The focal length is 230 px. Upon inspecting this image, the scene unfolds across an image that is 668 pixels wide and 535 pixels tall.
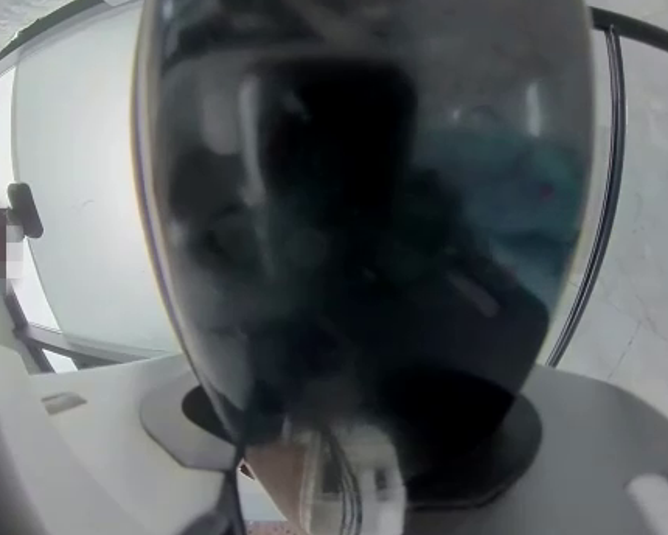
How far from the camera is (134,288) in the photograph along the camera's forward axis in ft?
2.96

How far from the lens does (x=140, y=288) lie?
90.6cm

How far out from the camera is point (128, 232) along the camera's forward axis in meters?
0.80

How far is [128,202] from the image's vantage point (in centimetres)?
74.5

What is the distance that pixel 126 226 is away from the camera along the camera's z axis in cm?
78.3

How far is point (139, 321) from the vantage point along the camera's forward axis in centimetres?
97.6
